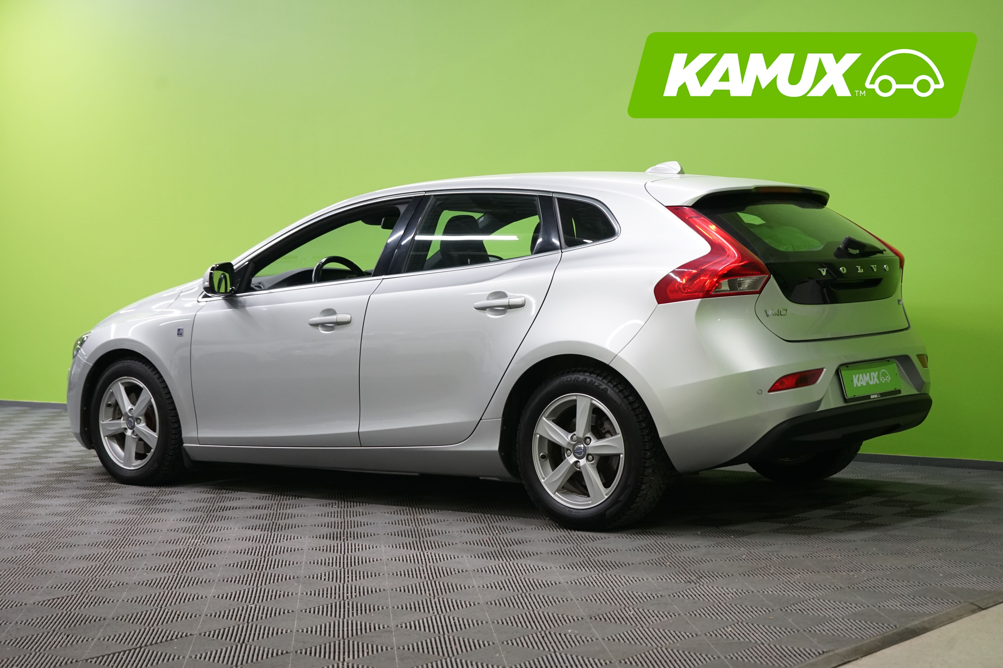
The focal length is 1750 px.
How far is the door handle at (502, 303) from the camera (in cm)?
683.2
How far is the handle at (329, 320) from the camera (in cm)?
733.3
